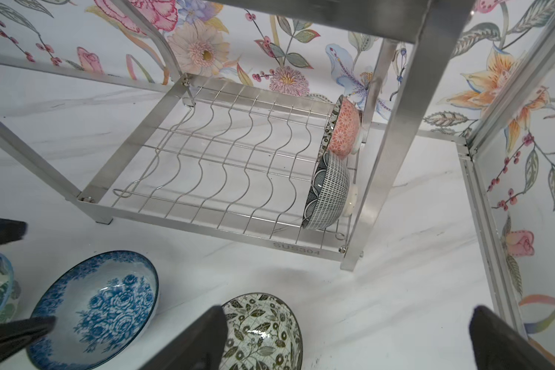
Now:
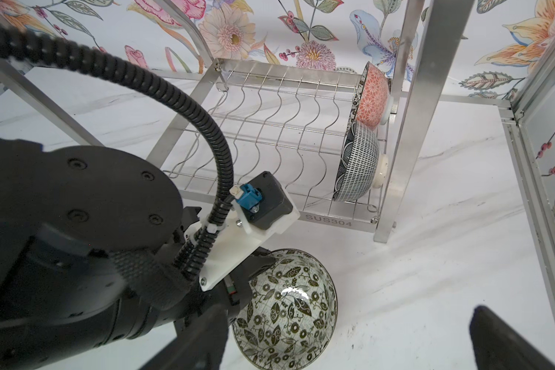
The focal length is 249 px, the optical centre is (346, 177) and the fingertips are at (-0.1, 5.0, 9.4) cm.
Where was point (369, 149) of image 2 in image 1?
[340, 180]
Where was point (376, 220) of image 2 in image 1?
[344, 249]
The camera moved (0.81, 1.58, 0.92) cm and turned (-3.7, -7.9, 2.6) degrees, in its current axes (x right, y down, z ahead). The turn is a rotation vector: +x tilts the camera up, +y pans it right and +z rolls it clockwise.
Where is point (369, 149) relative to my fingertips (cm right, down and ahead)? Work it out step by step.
Same point in image 1: (340, 180)
Lens distortion: small, but non-square pixels can throw off triangulation
Depth by eye ≈ 31.5 cm
Right of the camera ≈ 2.9 cm
Down from the camera ≈ -3.2 cm
Offset = (right, down, depth) - fingertips = (2.9, -3.2, 31.5) - (-0.1, 5.0, 9.4) = (3.0, -8.2, 22.1) cm
Between the fingers? no
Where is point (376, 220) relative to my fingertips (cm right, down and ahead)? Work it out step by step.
Same point in image 1: (344, 249)
Lens distortion: small, but non-square pixels can throw off triangulation
Depth by eye ≈ 33.6 cm
Right of the camera ≈ 4.1 cm
Down from the camera ≈ 5.5 cm
Offset = (right, down, depth) - fingertips = (4.1, 5.5, 33.6) - (-0.1, 5.0, 9.4) = (4.2, 0.5, 24.2) cm
Between the fingers? no
